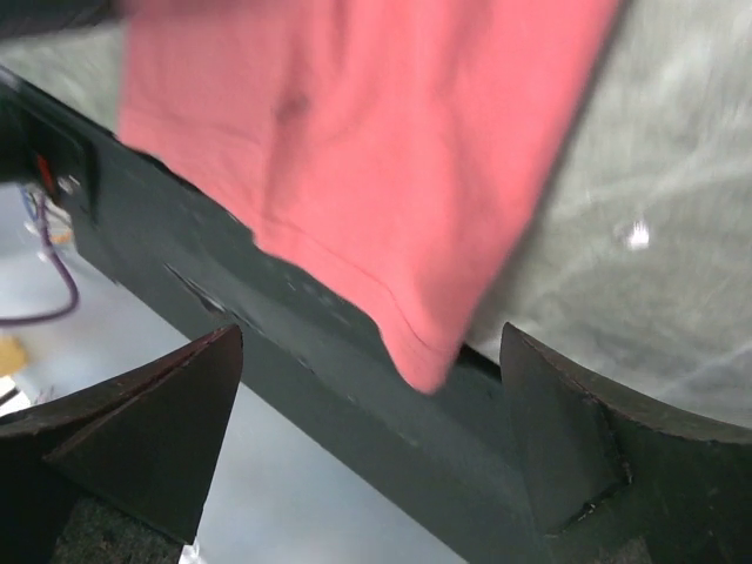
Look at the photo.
Tell me whether the jaws would still fall short of the fabric near (382,135) once pushed 10 centimeters along their axis. Return a boolean.
=> False
